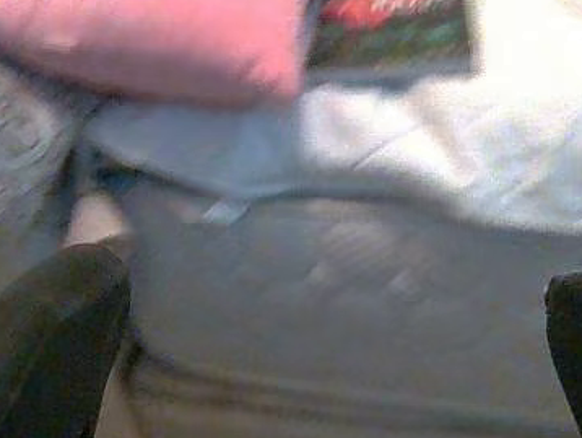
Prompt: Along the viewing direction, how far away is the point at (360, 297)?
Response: Approximately 582 mm.

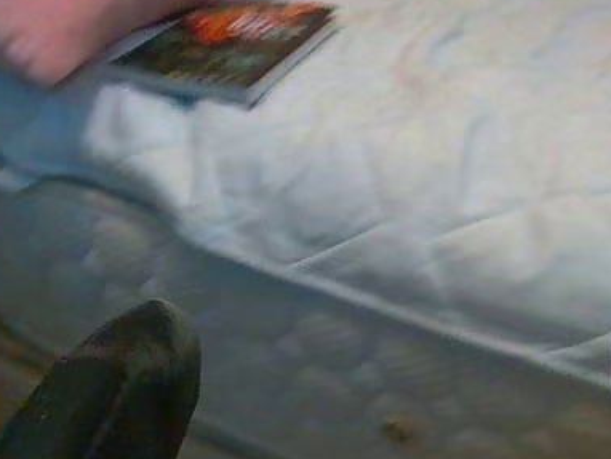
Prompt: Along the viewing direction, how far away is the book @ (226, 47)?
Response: Approximately 614 mm.

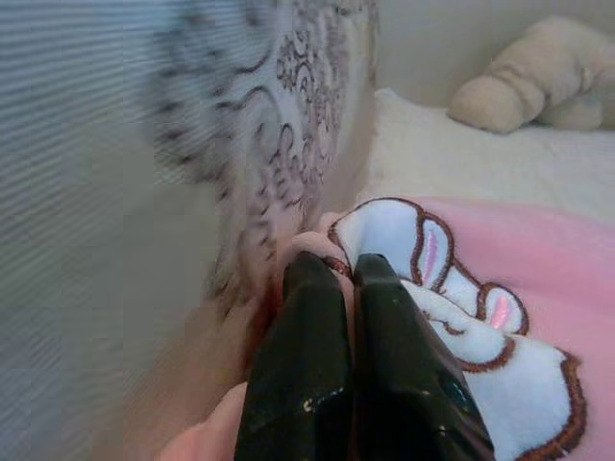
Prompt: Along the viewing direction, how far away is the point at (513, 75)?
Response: Approximately 936 mm.

